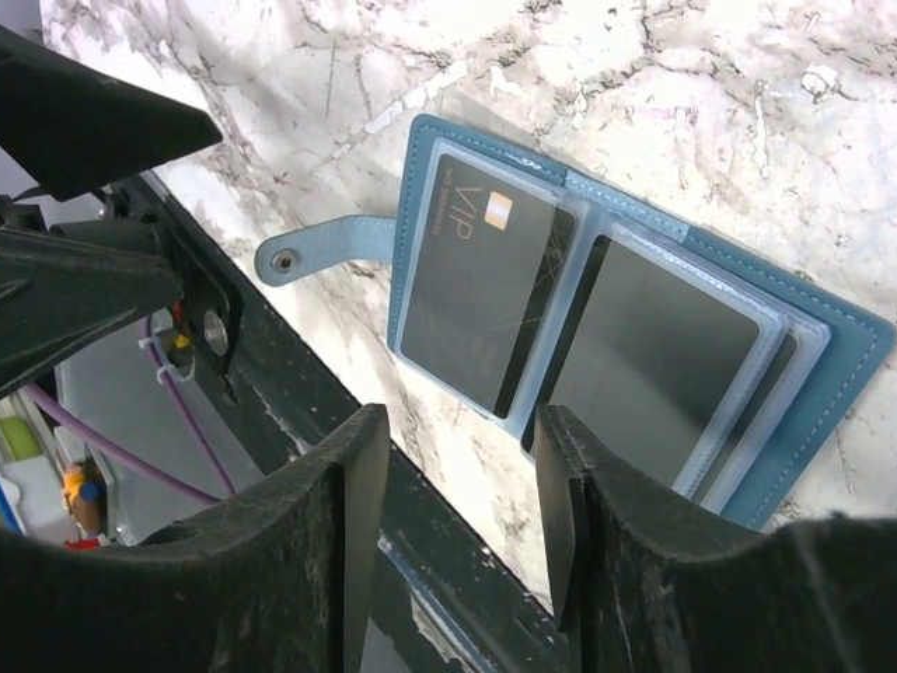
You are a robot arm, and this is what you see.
how far in front of the tool tip is the black VIP card near (x=481, y=302), along the approach
In cm, please. 6.7
From the jaws, how far left or right is the black VIP card near (x=481, y=302) (cm)? right by 0.4
